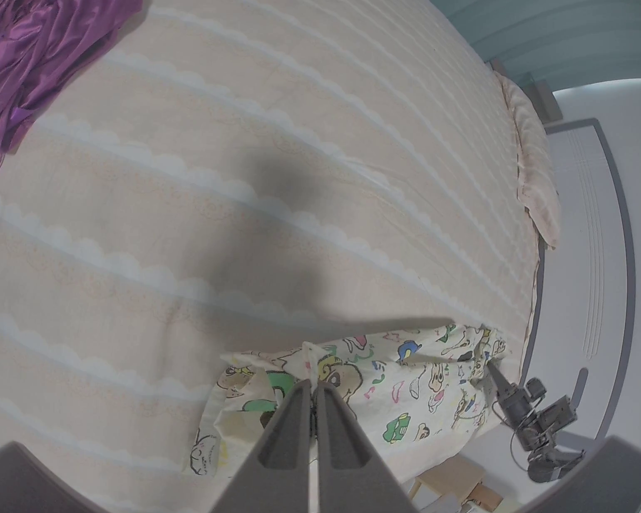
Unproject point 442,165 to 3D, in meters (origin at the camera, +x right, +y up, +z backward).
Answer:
(0.182, 0.137, -0.287)

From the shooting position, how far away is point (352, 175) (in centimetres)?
20.3

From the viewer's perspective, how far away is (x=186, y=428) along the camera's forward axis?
0.118 m

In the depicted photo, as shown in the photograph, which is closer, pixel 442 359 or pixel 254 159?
pixel 254 159

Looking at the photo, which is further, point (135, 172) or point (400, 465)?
point (400, 465)

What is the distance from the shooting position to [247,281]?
153mm

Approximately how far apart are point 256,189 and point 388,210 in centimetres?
13.8

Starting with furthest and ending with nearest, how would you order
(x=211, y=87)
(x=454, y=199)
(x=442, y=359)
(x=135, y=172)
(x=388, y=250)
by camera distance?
(x=454, y=199) > (x=442, y=359) > (x=388, y=250) > (x=211, y=87) > (x=135, y=172)

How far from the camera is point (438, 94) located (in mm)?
310

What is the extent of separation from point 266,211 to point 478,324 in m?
0.422

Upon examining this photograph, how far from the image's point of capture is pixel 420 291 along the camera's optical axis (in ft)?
0.815

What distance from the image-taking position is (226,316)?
0.144 m

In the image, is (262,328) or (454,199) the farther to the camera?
(454,199)

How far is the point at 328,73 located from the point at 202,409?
33.6 centimetres

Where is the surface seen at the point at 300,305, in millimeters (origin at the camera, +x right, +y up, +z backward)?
(-16, -39, -172)

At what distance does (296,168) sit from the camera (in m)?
0.175

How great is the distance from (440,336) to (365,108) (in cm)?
28.8

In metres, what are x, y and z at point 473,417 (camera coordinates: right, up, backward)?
(0.291, -0.291, -0.286)

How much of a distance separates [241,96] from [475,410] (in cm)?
55.9

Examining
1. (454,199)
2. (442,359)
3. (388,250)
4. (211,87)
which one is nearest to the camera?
(211,87)

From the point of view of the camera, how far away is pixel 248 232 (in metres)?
0.156

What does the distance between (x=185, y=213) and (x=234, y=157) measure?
0.184ft

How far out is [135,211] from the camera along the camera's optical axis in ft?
0.383
